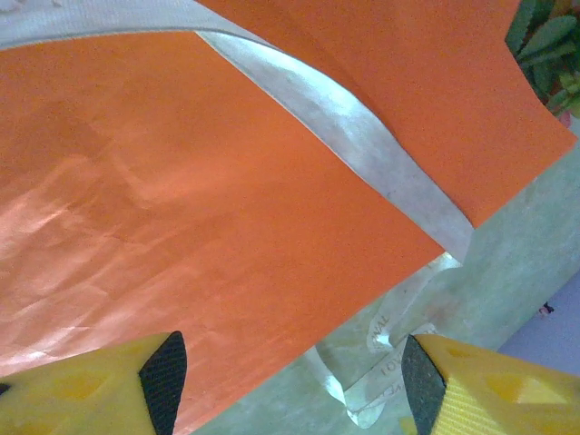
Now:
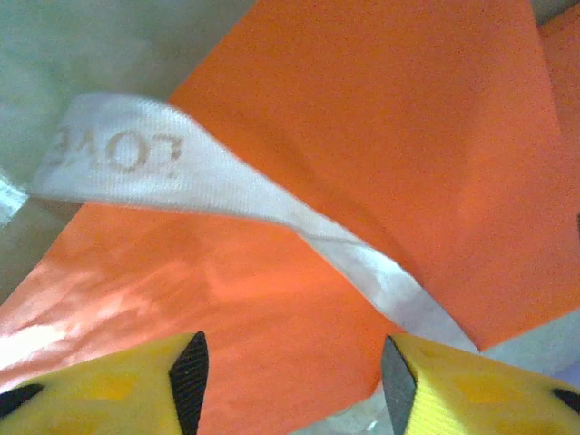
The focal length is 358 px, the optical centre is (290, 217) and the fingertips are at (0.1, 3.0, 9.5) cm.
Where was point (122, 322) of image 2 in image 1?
[48, 239]
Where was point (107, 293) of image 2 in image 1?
[11, 206]
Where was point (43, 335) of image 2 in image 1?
out of view
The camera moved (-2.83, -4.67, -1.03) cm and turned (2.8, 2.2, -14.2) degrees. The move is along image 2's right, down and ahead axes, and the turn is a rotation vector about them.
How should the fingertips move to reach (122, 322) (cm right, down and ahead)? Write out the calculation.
In image 1: (48, 239)
Lens distortion: small
Corrected for the turn = (48, 239) rotated by (-2.8, -2.2, 14.2) degrees = (27, 194)
Disparity in y = 194 - 322 = -128 px
Pixels from centre = 194 - 217 = -23 px
Depth = (focal length * move down - pixels from centre * move ahead) / disparity = (358 * (-4.67) - (-23) * (-1.03)) / (-128) = (-1671.86 - 23.69) / (-128) = -1695.55 / (-128) = 13.2 cm
Right of the camera = (x - centre x) * depth / focal length = (122 - 290) * 13.2 / 358 = -6.2 cm
Down from the camera = (y - centre y) * depth / focal length = (322 - 217) * 13.2 / 358 = 3.9 cm
From the fingertips = (right, down, depth) - fingertips = (-6.2, 3.9, 13.2) - (0.1, 3.0, 9.5) = (-6.3, 0.9, 3.7) cm
Between the fingers? no
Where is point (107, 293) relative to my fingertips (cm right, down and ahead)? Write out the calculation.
In image 1: (11, 206)
Lens distortion: small
Corrected for the turn = (11, 206) rotated by (-2.8, -2.2, 14.2) degrees = (-1, 152)
Disparity in y = 152 - 293 = -141 px
Pixels from centre = 152 - 217 = -65 px
Depth = (focal length * move down - pixels from centre * move ahead) / disparity = (358 * (-4.67) - (-65) * (-1.03)) / (-141) = (-1671.86 - 66.95) / (-141) = -1738.81 / (-141) = 12.3 cm
Right of the camera = (x - centre x) * depth / focal length = (107 - 290) * 12.3 / 358 = -6.3 cm
Down from the camera = (y - centre y) * depth / focal length = (293 - 217) * 12.3 / 358 = 2.6 cm
From the fingertips = (right, down, depth) - fingertips = (-6.3, 2.6, 12.3) - (0.1, 3.0, 9.5) = (-6.4, -0.4, 2.8) cm
Between the fingers? no
